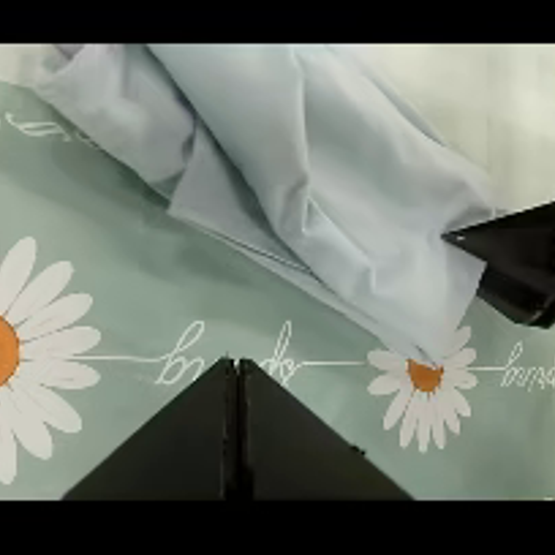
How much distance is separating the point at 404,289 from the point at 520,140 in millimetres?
249

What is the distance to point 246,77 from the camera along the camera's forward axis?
0.365 metres

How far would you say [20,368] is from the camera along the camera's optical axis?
316 millimetres

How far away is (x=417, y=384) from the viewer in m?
0.495

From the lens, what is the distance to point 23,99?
32.9 cm

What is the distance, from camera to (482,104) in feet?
1.895

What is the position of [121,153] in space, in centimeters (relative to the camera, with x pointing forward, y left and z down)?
(35.6, 8.6, -6.8)

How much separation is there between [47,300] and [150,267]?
6.2 centimetres

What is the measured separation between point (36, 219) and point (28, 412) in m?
0.097

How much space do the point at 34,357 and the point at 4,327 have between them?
2.1 centimetres

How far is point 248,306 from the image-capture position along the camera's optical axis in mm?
404

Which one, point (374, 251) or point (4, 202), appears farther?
point (374, 251)

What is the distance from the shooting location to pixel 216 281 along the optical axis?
0.391m

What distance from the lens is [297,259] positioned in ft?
1.415

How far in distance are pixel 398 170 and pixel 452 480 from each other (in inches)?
9.57

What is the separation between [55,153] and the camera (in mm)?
337

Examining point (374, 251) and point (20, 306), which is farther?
point (374, 251)

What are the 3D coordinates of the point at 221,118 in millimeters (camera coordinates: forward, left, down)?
(370, 32, -90)

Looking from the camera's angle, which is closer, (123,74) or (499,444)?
(123,74)

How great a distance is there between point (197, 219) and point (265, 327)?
0.081 meters

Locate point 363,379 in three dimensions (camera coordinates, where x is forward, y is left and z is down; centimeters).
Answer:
(45.9, -6.0, 7.1)
